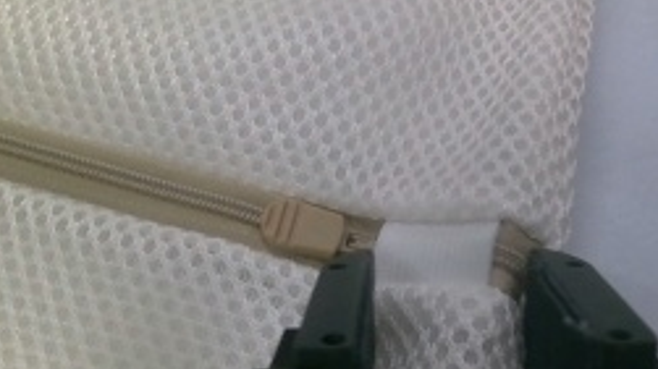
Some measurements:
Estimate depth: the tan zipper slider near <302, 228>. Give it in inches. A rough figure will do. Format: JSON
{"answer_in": 4}

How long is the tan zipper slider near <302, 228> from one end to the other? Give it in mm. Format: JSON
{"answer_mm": 16}

